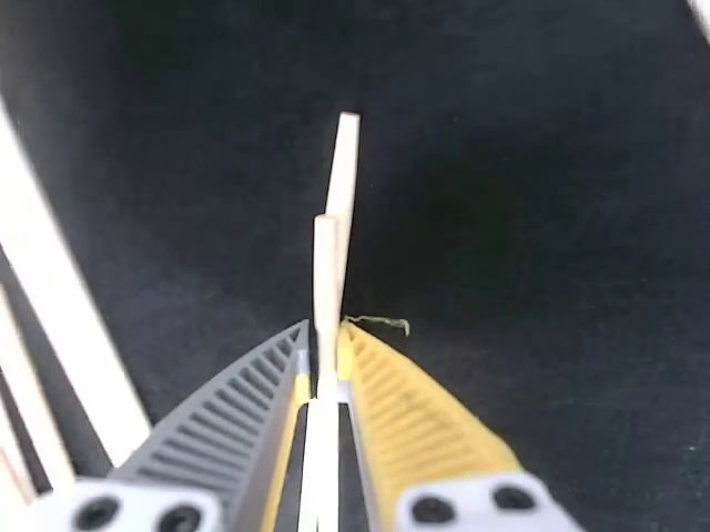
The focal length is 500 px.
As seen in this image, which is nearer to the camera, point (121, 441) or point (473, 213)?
point (473, 213)

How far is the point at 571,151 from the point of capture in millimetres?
107

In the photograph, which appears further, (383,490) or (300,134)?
(300,134)

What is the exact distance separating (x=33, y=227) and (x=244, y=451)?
76 millimetres

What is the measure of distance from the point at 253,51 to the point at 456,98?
4.2 centimetres

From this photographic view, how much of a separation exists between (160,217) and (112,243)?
1.4 cm

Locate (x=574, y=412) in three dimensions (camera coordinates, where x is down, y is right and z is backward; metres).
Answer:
(0.041, 0.062, -0.135)

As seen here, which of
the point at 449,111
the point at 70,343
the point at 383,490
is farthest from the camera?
the point at 70,343

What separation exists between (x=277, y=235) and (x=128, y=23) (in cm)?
5.2

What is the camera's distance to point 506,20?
97mm

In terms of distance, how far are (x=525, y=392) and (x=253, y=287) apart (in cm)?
7.6

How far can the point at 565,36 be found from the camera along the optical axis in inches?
3.87

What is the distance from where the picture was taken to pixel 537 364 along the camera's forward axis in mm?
129

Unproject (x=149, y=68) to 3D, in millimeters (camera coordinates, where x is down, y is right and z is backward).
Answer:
(-39, -40, -104)

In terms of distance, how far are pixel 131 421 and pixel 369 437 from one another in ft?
0.269

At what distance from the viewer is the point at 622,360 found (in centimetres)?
12.8

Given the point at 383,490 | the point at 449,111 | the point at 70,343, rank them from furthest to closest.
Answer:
the point at 70,343
the point at 449,111
the point at 383,490

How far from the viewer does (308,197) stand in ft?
0.372

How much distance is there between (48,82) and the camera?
4.15 inches

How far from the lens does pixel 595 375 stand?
0.130 meters

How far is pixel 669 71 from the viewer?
0.100 m

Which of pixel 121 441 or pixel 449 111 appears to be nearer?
pixel 449 111

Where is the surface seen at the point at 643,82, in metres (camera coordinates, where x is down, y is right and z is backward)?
(-0.035, 0.060, -0.101)
